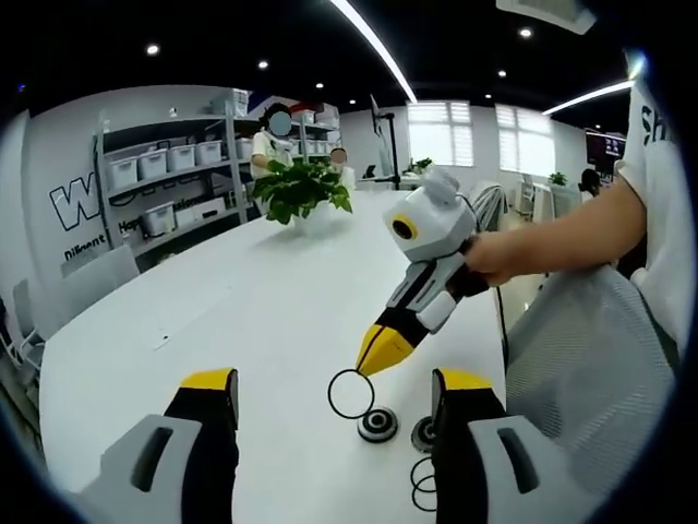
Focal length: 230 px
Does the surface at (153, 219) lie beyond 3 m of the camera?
No

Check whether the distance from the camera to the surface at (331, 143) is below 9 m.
Yes

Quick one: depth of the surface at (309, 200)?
0.79 m

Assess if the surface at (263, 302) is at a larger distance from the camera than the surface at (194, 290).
No

